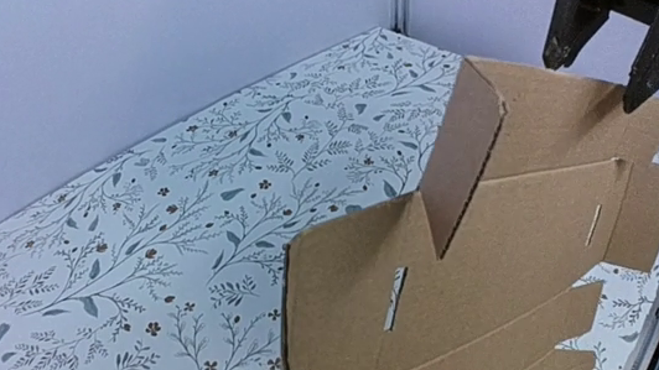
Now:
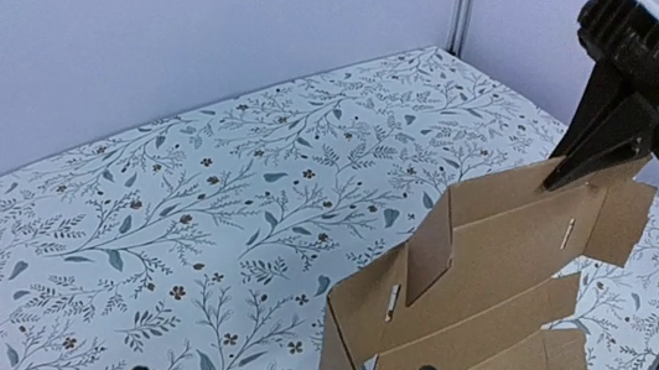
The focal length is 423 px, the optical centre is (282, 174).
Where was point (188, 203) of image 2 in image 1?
[151, 237]
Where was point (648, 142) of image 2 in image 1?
moved
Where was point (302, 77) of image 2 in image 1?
[248, 85]
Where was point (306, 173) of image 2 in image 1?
[262, 184]
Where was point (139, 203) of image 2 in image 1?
[104, 245]
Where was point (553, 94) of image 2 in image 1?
[505, 53]
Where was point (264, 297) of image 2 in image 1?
[237, 319]
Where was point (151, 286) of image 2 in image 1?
[127, 327]
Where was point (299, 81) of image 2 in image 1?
[245, 90]
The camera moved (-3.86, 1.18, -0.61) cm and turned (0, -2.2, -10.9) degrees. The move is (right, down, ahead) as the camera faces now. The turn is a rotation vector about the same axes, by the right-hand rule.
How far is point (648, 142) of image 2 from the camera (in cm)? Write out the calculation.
In image 1: it moved, so can't triangulate
Estimated depth ≈ 18.1 cm
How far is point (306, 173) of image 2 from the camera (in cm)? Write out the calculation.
In image 1: (262, 184)
Lens distortion: small
Corrected for the turn = (262, 184) rotated by (0, 2.2, 10.9) degrees = (277, 182)
Disparity in x = 277 - 306 = -29 px
Pixels from centre = 277 - 282 = -5 px
Depth = (focal length × move right - pixels from centre × move ahead) / disparity = (423 × (-3.86) - (-5) × (-0.61)) / (-29) = (-1632.78 - 3.05) / (-29) = -1635.83 / (-29) = 56.4 cm
